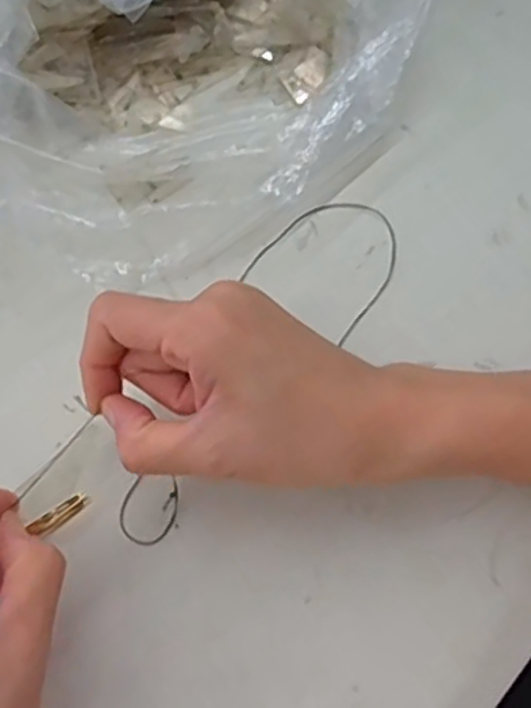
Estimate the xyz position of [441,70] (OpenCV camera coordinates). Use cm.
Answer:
(10.7, -17.4, 45.7)

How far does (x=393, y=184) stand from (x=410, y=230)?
0.100ft

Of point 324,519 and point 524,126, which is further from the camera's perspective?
point 524,126

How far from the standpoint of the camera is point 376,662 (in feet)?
1.072

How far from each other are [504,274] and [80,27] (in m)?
0.286

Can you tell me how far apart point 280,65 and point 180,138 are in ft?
0.276

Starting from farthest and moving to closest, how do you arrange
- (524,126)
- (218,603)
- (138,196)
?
(524,126) > (138,196) > (218,603)

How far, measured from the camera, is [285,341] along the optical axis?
11.52 inches

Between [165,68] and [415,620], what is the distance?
1.076 ft

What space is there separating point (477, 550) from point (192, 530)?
0.409ft

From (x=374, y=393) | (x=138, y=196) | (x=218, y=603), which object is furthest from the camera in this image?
(x=138, y=196)

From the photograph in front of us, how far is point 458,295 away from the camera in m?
0.404

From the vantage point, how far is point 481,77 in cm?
46.1

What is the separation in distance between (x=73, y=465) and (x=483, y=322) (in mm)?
217

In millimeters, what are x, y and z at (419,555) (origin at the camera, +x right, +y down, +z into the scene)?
(66, 86, 346)

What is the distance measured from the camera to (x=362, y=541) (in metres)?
0.345

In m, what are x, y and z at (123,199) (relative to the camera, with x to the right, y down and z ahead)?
(-0.079, -0.086, 0.409)

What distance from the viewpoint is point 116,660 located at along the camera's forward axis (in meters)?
0.318

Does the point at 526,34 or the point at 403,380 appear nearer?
the point at 403,380

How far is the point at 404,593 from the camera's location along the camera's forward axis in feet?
1.111

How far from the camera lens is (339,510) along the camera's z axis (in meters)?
0.351

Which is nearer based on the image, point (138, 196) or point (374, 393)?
point (374, 393)

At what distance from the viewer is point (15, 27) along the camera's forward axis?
1.347 feet
